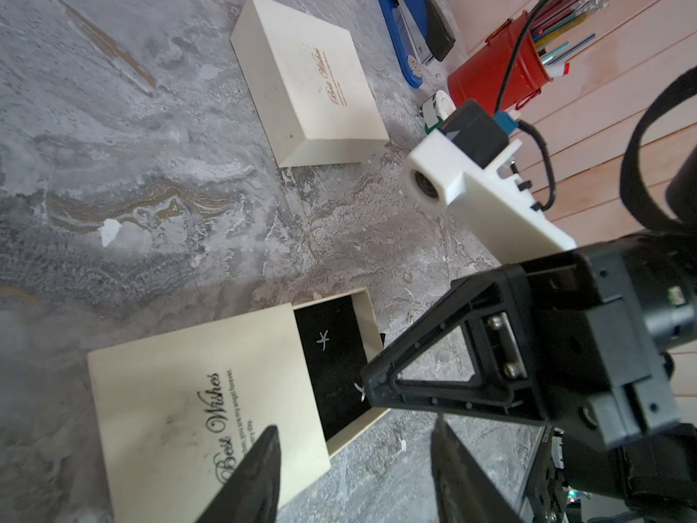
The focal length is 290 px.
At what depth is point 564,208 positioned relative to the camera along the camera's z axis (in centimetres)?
56.0

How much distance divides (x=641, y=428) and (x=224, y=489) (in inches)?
5.25

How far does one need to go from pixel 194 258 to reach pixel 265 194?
61 mm

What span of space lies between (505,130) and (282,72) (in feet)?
0.443

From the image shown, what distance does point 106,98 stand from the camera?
15.2 centimetres

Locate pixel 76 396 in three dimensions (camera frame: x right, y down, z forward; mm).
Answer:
(-108, 50, 117)

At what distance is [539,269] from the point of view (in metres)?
0.130

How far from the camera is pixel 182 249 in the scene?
0.510 ft

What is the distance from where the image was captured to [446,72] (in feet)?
1.507

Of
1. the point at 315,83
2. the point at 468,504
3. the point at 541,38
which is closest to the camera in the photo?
the point at 468,504

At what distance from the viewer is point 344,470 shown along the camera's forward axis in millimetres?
181

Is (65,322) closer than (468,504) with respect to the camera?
No

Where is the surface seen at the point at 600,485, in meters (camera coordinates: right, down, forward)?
(0.290, 0.241, 0.322)

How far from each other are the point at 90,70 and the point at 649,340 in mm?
264

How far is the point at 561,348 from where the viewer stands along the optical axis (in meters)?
0.115

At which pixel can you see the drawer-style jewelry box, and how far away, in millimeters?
(199, 397), 112 millimeters

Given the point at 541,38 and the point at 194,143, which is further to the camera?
the point at 541,38

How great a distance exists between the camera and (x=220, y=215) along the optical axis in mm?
173
